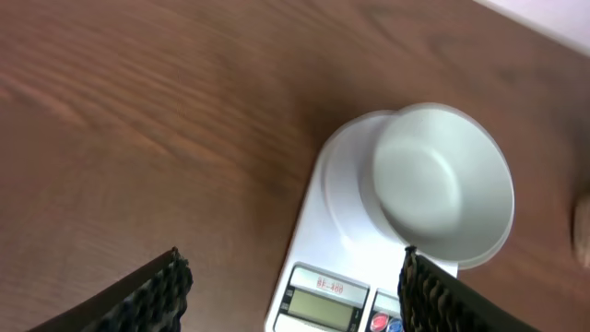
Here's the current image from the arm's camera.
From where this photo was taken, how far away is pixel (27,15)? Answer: 27.0 cm
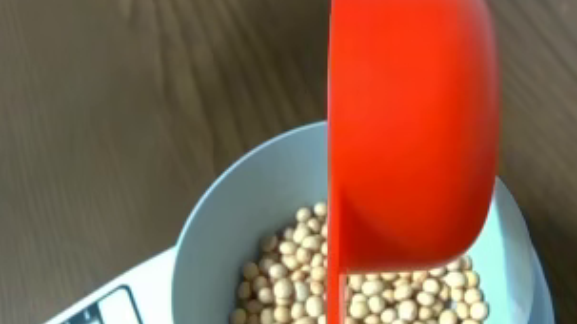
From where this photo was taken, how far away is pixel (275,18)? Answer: 40.5 cm
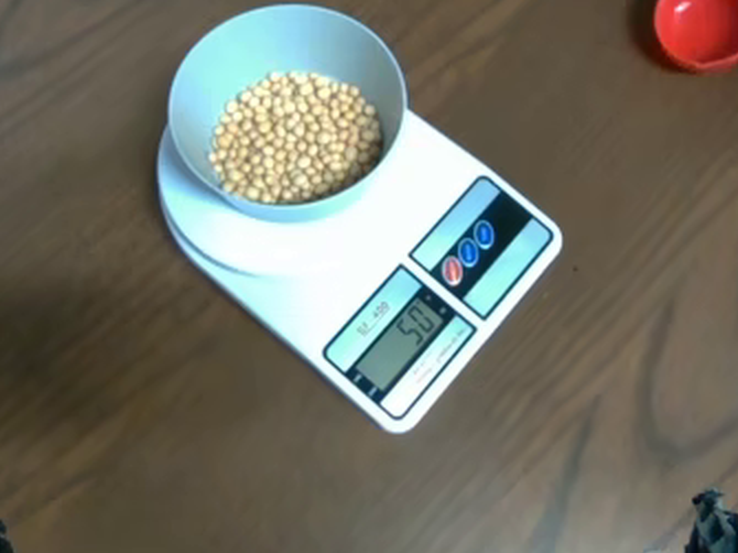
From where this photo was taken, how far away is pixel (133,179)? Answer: 44.4 cm
